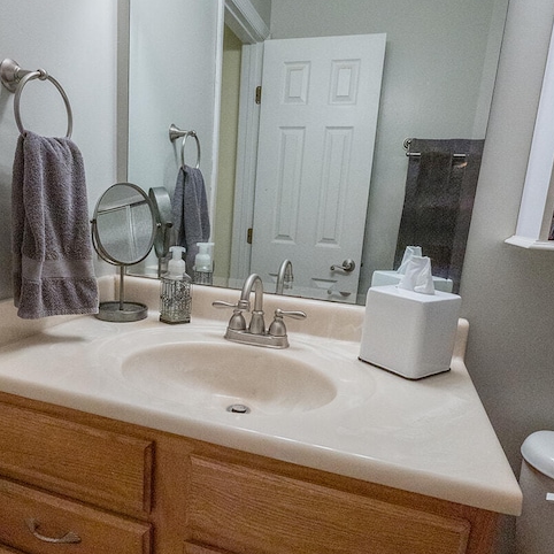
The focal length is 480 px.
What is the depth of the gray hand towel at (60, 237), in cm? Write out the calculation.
Opposite edges: (47, 136), (55, 316)
Actual size ~ 35.3 cm
Apparent size = sqrt((55 - 47)**2 + (316 - 136)**2) = 180 px
Distance = focal length * actual size / apparent size = 480 * 35.3 / 180 = 94.1 cm
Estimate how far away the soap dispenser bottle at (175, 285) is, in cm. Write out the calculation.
Opposite edges: (175, 246), (175, 324)
Actual size ~ 18.7 cm
Apparent size = 324 - 246 = 78 px
Distance = focal length * actual size / apparent size = 480 * 18.7 / 78 = 115.1 cm
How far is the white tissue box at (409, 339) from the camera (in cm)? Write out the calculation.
Opposite edges: (361, 334), (456, 334)
Actual size ~ 17.5 cm
Apparent size = 456 - 361 = 95 px
Distance = focal length * actual size / apparent size = 480 * 17.5 / 95 = 88.4 cm
